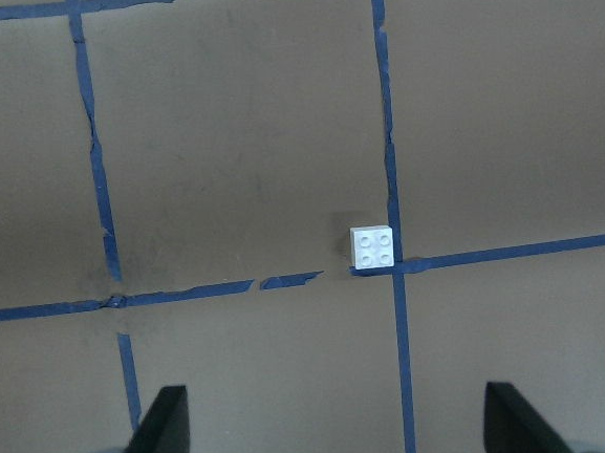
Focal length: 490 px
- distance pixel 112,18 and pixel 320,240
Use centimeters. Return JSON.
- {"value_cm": 24.2}
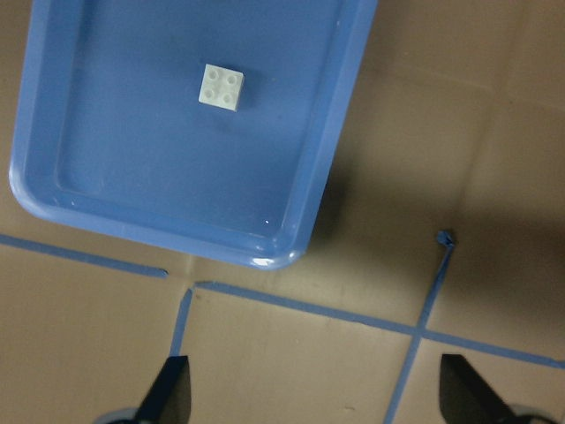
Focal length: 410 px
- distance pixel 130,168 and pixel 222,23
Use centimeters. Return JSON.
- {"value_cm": 15.4}
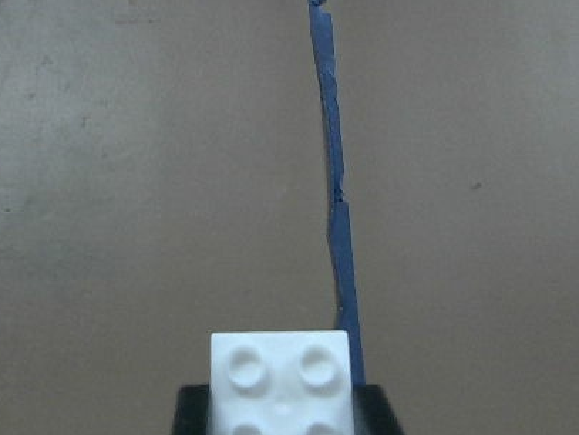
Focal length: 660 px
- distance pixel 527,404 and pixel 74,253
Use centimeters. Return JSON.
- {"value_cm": 18.0}
